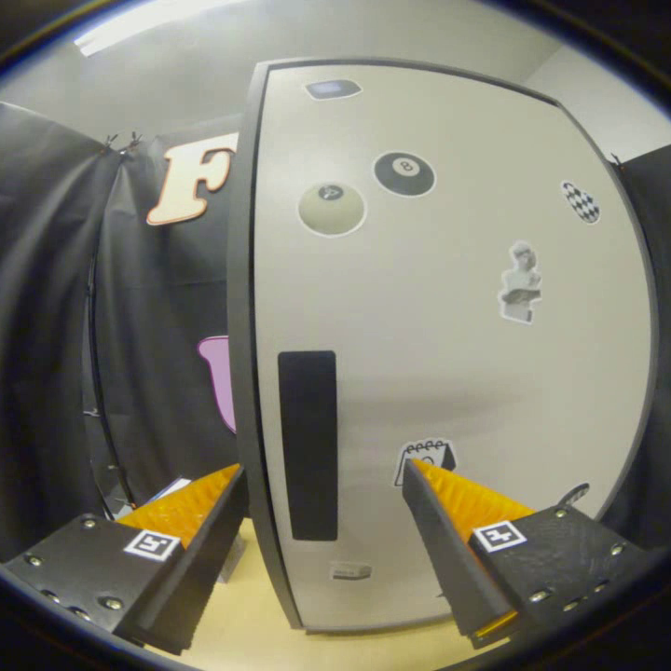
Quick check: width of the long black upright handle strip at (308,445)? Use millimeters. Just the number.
35
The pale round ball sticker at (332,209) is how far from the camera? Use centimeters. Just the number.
17.7
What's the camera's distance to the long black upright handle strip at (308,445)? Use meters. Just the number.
0.186
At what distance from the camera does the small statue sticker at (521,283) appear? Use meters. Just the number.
0.176
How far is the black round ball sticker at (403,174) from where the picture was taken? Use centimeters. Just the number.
17.4
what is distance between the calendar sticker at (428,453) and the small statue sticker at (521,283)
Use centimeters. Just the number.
14.7
